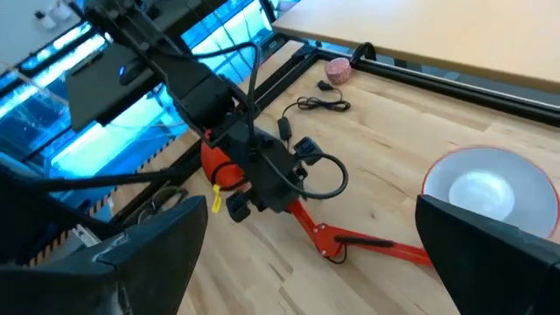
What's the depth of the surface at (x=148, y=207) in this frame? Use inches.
approximately 28.4 in
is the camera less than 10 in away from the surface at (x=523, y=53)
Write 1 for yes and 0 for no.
0
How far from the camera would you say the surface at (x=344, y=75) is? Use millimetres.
approximately 709 mm
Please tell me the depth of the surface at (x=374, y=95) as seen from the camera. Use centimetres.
approximately 64.9 cm
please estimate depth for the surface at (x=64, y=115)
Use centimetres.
approximately 281.0 cm
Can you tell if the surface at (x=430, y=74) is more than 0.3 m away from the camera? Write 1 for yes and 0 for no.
1
